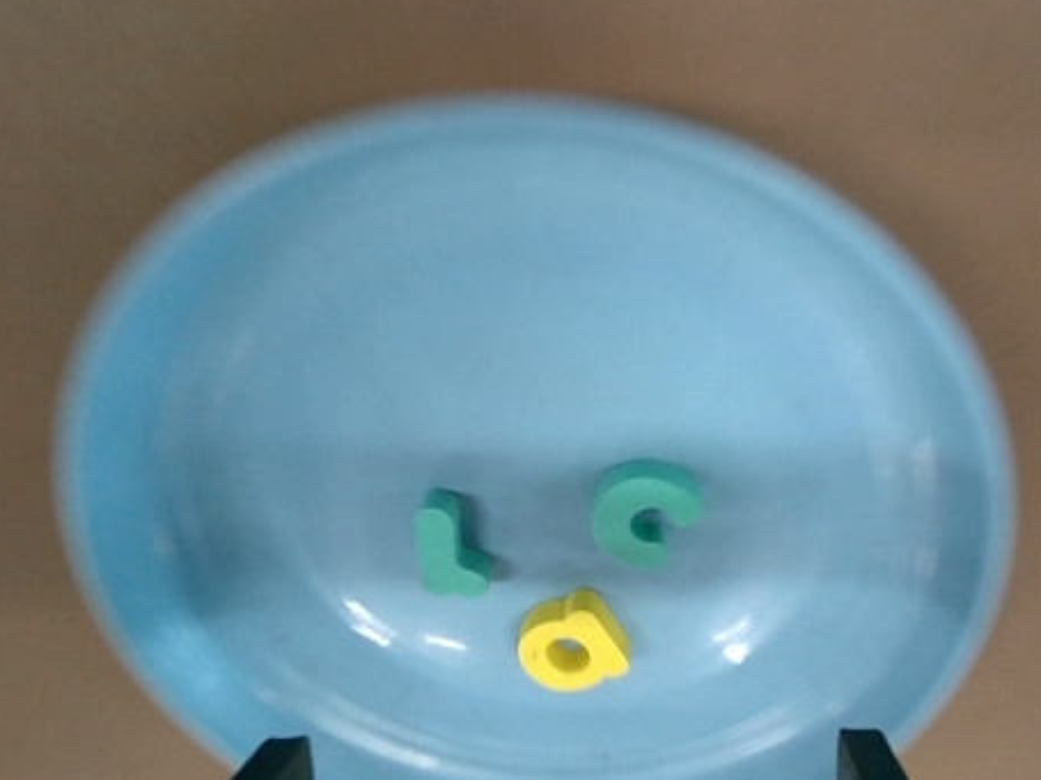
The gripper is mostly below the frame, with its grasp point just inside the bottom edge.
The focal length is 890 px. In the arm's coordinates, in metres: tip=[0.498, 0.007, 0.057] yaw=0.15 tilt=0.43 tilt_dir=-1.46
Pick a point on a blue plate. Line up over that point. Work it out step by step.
Blue plate: at (198, 340)
Spot straight below the gripper: (598, 545)
Offset right in the picture: about -0.080 m
Offset up in the picture: about 0.061 m
Picture right, in the arm's axes = (cos(yaw), sin(yaw)) = (cos(0.15), sin(0.15)) = (0.989, 0.149)
Picture up, in the arm's axes = (-sin(yaw), cos(yaw)) = (-0.149, 0.989)
Move = offset right * picture right + offset up * picture up = -0.080 * (0.989, 0.149) + 0.061 * (-0.149, 0.989) = (-0.088, 0.048) m
New position = tip + move = (0.498, 0.007) + (-0.088, 0.048) = (0.410, 0.055) m
Length of the move = sqrt((-0.088)^2 + 0.048^2) = 0.100 m
Lined up before moving (within 0.02 m)? 0.100 >= 0.02, so no
